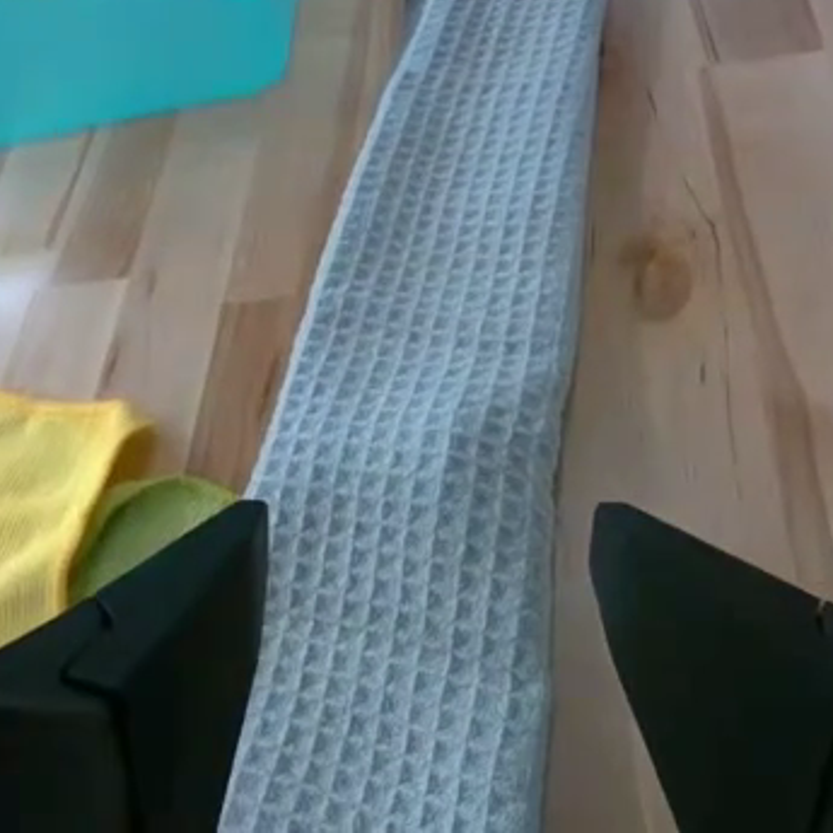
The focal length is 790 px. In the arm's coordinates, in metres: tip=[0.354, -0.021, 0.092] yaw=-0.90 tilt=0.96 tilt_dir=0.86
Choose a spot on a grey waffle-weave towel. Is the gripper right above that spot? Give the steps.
Grey waffle-weave towel: at (397, 727)
Where the gripper would land: (515, 694)
Offset right in the picture ≈ -0.028 m
Offset up in the picture ≈ -0.006 m
Picture right, in the arm's axes = (cos(yaw), sin(yaw)) = (cos(-0.90), sin(-0.90)) = (0.622, -0.783)
Picture up, in the arm's axes = (-sin(yaw), cos(yaw)) = (0.783, 0.622)
Move = offset right × picture right + offset up × picture up = -0.028 × (0.622, -0.783) + (-0.006) × (0.783, 0.622) = (-0.022, 0.018) m
New position = tip + move = (0.354, -0.021) + (-0.022, 0.018) = (0.332, -0.003) m
Length of the move = √((-0.022)² + 0.018²) = 0.028 m
Lined up (within 0.02 m)? 0.028 ≥ 0.02, so no
